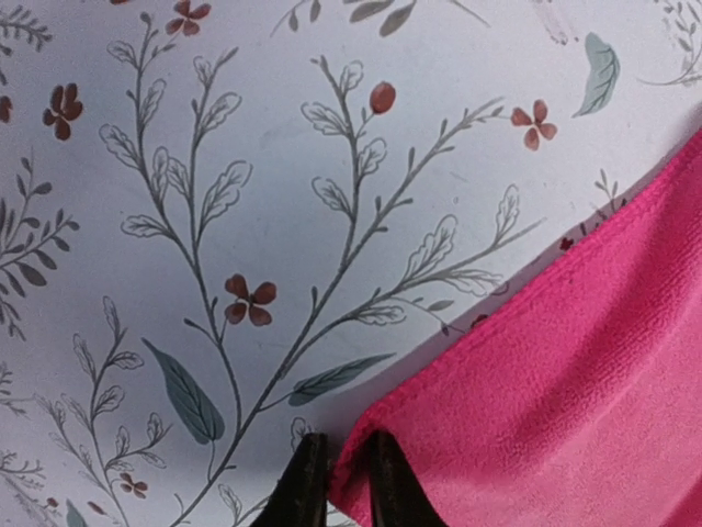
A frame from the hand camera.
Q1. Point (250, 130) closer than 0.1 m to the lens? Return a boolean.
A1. true

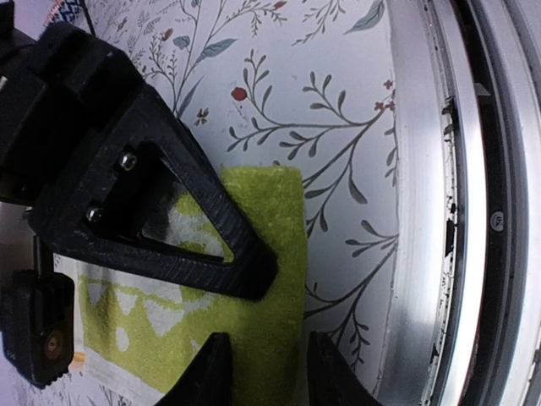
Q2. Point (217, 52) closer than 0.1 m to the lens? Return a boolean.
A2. false

